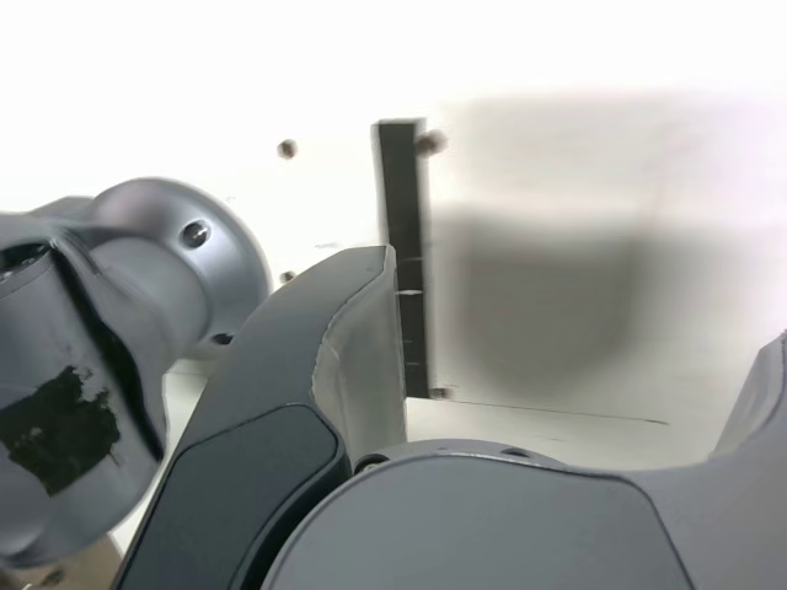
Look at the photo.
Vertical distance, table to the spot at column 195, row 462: 16.2 cm
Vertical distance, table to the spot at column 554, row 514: 16.6 cm
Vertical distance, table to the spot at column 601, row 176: 0.0 cm
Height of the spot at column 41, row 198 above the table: 0.0 cm
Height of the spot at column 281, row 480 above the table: 16.4 cm
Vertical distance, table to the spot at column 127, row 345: 8.1 cm
